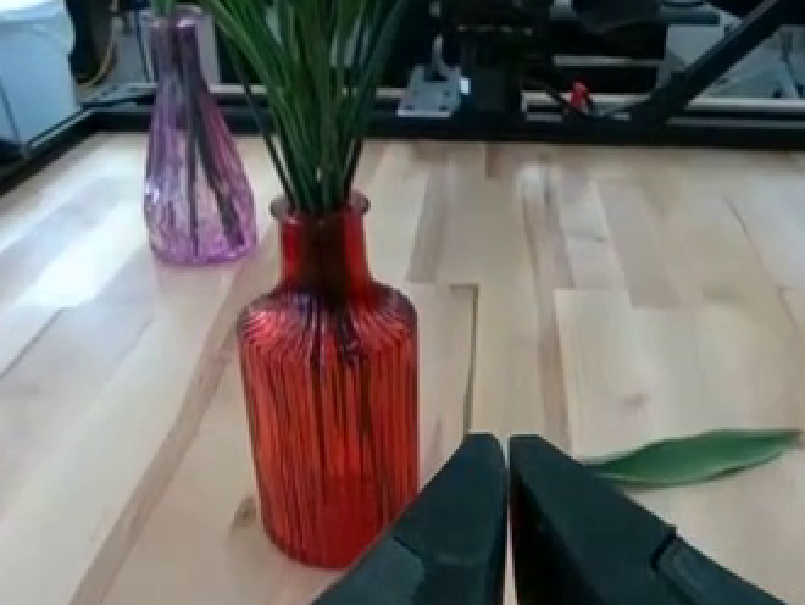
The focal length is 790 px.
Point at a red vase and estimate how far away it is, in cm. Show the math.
Position in the image: (328, 330)
Endpoints: (245, 383), (416, 380)
Size in pixels = sqrt((416 - 245)^2 + (383 - 380)^2) = 171 px
Actual size ≈ 5.5 cm
Distance from the camera = focal length * actual size / size in pixels = 790 * 5.5 / 171 = 25.4 cm
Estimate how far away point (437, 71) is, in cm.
77.4
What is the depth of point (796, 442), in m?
0.340
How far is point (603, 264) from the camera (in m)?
0.491
